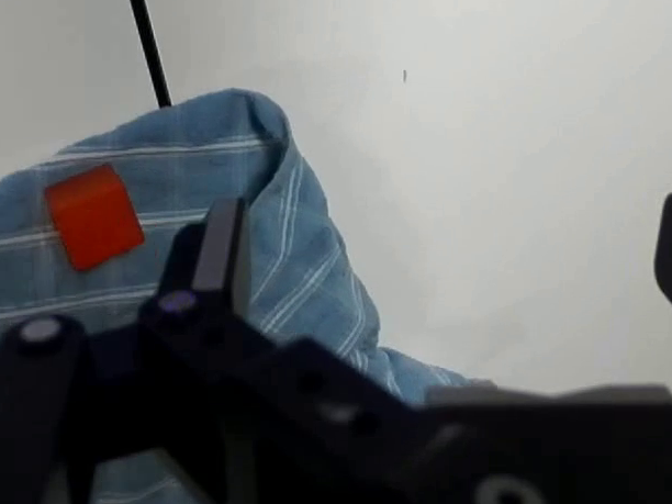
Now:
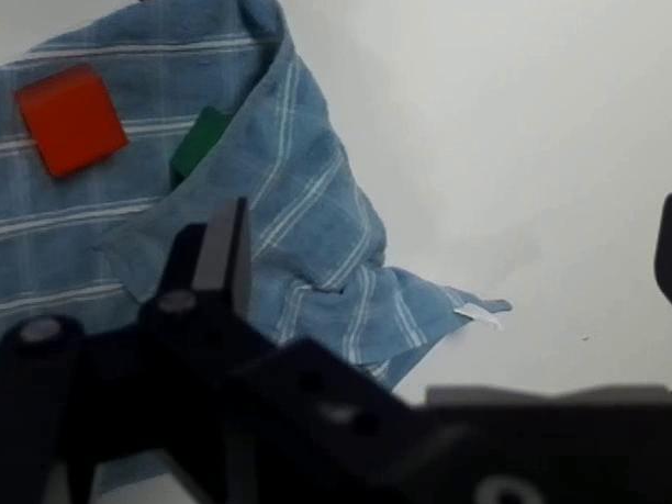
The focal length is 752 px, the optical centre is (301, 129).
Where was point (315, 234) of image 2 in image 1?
[312, 322]
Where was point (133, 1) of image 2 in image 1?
[153, 108]
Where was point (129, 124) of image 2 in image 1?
[145, 217]
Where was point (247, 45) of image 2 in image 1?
[255, 146]
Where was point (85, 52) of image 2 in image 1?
[108, 153]
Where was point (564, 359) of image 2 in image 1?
hidden
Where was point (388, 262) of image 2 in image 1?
[380, 344]
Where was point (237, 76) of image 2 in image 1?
[246, 174]
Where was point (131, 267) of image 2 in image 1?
hidden
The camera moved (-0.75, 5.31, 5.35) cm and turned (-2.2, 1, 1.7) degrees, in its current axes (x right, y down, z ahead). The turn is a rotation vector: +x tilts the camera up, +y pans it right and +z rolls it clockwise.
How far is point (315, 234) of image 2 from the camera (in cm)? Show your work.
In image 1: (312, 322)
Lens distortion: small
With the camera's turn undone = (312, 322) rotated by (2.2, -1, -1.7) degrees = (304, 291)
Parallax in y = 291 − 234 = 57 px
Pixels from centre = 291 − 129 = 162 px
Depth = (focal length × move down − pixels from centre × move ahead) / parallax = (752 × 5.31 − 162 × 5.35) / 57 = (3993.12 − 866.7) / 57 = 3126.42 / 57 = 54.8 cm
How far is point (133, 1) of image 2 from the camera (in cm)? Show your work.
In image 1: (153, 108)
Lens distortion: small
With the camera's turn undone = (153, 108) rotated by (2.2, -1, -1.7) degrees = (138, 84)
Parallax in y = 84 − 1 = 83 px
Pixels from centre = 84 − 129 = -45 px
Depth = (focal length × move down − pixels from centre × move ahead) / parallax = (752 × 5.31 − (-45) × 5.35) / 83 = (3993.12 − (-240.75)) / 83 = 4233.87 / 83 = 51.0 cm
